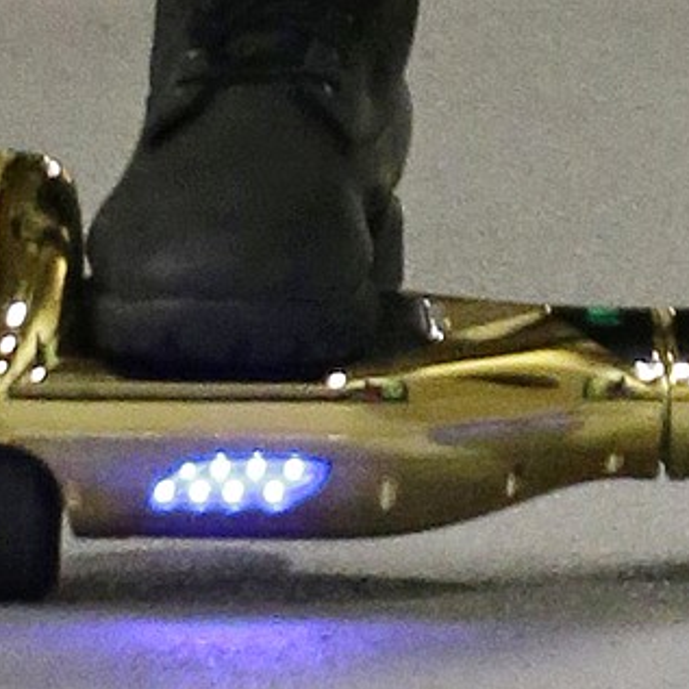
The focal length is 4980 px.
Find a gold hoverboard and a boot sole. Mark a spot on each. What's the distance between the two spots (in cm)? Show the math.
Gold hoverboard: pixel (670, 407), depth ≈ 197.2 cm
Boot sole: pixel (251, 324), depth ≈ 193.3 cm
Difference in the image plane ≈ 16.7 cm
Depth difference = 197.2 - 193.3 = 3.9 cm
Distance = √(difference in the image plane² + depth difference²) = √(16.7² + 3.9²) = 17.1 cm
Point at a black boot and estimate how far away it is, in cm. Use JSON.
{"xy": [272, 81], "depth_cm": 201.9}
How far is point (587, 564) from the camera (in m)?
2.04
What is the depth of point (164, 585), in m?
2.00
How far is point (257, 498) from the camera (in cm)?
192.2
